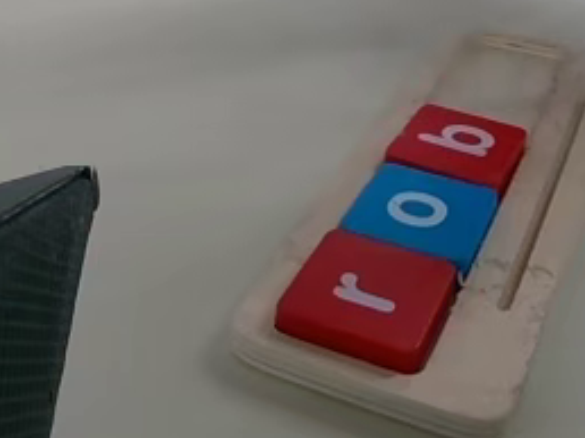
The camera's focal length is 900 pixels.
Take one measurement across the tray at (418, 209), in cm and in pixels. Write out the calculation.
Actual span ≈ 6.0 cm
Opposite edges: (334, 177), (567, 266)
Apparent span = √((567 - 334)² + (266 - 177)²) = 249 px
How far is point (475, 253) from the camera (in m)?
0.189
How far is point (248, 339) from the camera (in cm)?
17.1
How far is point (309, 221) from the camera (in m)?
0.203
